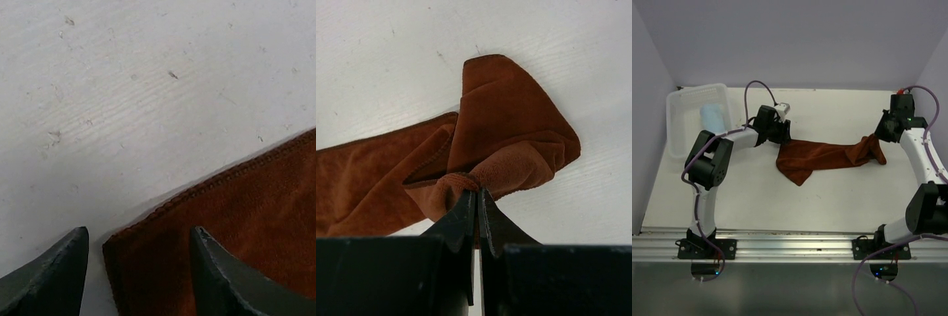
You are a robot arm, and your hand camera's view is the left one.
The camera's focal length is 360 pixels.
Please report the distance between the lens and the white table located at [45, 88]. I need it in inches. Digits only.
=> 5.8
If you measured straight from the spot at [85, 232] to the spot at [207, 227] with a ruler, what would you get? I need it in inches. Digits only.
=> 2.2
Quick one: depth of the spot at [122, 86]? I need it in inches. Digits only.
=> 6.1
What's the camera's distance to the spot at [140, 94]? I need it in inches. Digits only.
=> 6.2
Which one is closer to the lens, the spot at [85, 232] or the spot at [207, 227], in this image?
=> spot at [85, 232]
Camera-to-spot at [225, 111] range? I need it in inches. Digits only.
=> 6.7
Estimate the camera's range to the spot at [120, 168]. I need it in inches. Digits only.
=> 6.1
